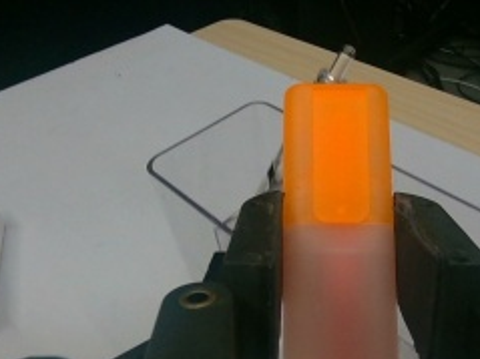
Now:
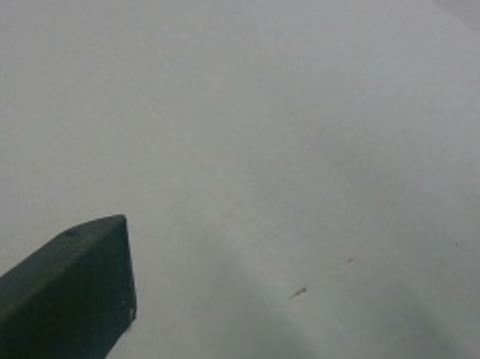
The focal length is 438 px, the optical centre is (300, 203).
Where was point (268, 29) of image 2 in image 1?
out of view
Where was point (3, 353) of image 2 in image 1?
on the gripper
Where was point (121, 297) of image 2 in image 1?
on the gripper
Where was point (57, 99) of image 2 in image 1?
out of view
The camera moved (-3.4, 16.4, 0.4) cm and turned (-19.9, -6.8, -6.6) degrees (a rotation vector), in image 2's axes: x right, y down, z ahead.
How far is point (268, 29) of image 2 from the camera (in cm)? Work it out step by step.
Same point in image 1: out of view, so can't triangulate
Estimated depth ≈ 18.4 cm
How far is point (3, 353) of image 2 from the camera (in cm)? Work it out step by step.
Same point in image 1: it moves with the camera, so can't triangulate
Estimated depth ≈ 5.7 cm
